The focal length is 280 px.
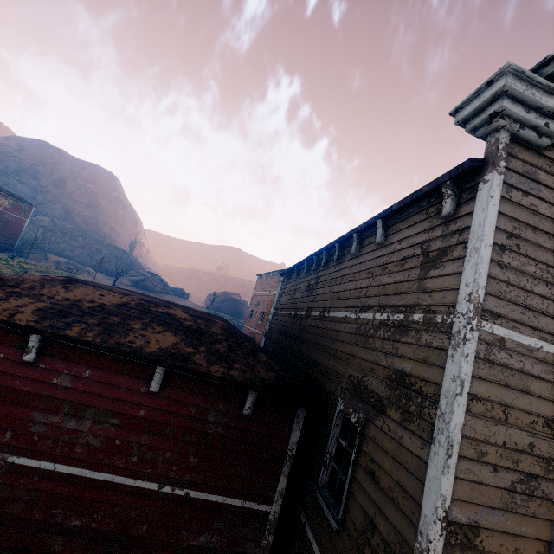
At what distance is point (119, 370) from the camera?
5.03 meters

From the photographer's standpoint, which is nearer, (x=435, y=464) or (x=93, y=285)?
(x=435, y=464)

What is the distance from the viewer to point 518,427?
3209 mm

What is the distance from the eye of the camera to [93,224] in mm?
64188

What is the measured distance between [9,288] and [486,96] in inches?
339

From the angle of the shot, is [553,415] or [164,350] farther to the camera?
[164,350]

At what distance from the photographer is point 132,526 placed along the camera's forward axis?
4.80m

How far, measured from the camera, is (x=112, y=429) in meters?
4.91

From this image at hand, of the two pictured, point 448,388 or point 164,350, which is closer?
point 448,388

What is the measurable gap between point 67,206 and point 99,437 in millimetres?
75480

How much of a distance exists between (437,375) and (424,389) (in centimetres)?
28

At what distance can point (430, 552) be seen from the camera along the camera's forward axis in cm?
279

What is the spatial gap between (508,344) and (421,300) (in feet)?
3.62

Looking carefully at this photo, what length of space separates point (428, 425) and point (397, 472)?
30.5 inches

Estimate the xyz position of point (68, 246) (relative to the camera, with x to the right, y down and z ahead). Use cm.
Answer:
(-3953, -583, 5259)

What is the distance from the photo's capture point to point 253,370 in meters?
5.70

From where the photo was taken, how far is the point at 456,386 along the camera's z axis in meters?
3.07

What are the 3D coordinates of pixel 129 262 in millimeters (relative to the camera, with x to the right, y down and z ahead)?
(-31885, -3086, 59844)

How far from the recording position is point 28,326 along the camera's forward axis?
4.62 meters

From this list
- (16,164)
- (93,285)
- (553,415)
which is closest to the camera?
(553,415)

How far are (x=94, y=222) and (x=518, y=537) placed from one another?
77.9 m

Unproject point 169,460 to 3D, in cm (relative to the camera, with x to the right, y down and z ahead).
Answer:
(-196, 332, 503)

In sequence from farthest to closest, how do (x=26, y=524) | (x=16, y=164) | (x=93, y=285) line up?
(x=16, y=164) → (x=93, y=285) → (x=26, y=524)
